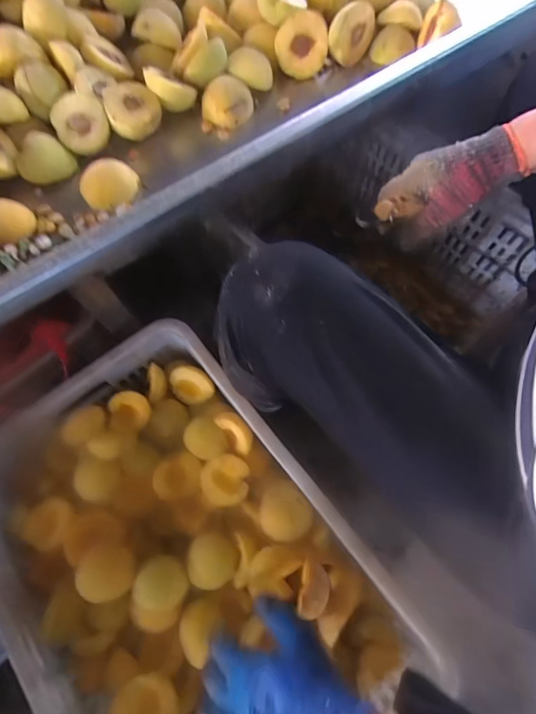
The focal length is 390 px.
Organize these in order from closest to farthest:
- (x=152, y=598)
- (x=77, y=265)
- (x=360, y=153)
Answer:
(x=77, y=265), (x=152, y=598), (x=360, y=153)

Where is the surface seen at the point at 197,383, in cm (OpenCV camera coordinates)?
(-9.6, 3.7, 52.3)

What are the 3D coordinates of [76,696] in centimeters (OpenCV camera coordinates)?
(-20.6, 36.6, 40.6)

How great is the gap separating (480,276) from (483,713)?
2.335 ft

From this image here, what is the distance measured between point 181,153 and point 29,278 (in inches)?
10.86

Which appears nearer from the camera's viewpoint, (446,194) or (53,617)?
(446,194)

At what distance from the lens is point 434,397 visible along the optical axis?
12.57 inches

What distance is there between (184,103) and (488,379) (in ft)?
1.511

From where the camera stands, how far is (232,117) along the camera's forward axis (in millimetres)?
465

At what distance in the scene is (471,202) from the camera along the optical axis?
37.8cm

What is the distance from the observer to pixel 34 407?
487mm

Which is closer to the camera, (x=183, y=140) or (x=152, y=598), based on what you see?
(x=152, y=598)

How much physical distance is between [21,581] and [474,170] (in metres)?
0.651

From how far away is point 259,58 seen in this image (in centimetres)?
48.5

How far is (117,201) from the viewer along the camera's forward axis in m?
0.434

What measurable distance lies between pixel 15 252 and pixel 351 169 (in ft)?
1.995

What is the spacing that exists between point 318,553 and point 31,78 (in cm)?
63.6

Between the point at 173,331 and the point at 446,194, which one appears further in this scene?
the point at 173,331

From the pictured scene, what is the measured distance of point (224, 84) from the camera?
0.452m

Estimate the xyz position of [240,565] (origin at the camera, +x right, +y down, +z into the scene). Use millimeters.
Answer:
(-32, 243, 445)

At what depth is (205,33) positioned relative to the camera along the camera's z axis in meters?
0.474

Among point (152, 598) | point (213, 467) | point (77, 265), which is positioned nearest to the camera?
point (77, 265)

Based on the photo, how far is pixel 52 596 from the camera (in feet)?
1.453
